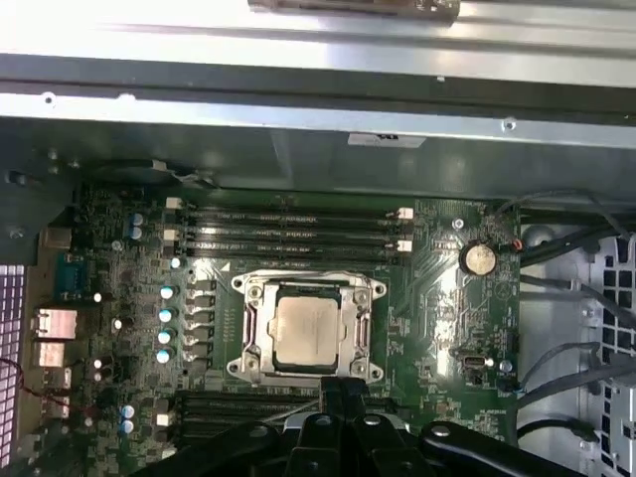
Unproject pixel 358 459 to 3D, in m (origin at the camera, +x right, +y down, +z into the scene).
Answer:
(0.011, 0.057, 0.104)

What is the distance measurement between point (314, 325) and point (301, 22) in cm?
22.7

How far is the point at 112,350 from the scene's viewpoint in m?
0.26

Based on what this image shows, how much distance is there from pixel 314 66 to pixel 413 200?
0.13 m

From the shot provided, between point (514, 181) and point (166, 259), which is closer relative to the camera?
point (514, 181)

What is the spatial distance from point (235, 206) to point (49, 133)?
0.387ft

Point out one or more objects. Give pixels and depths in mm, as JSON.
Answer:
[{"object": "metal-framed socket", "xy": [250, 328], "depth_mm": 261}, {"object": "green motherboard", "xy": [432, 297], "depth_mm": 269}, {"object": "cpu", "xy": [304, 330], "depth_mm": 258}]

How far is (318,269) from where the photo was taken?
0.873ft

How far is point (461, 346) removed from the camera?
0.27m

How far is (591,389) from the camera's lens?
0.28 meters

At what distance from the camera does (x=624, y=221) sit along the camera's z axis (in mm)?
267

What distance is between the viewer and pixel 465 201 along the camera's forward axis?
271 mm

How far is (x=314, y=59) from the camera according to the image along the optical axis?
299 mm

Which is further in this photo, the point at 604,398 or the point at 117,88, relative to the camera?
the point at 604,398

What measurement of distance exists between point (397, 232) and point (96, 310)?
205mm

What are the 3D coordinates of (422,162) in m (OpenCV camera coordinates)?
(0.051, -0.039, 0.189)

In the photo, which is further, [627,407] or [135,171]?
[627,407]

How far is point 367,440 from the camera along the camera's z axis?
0.339 ft
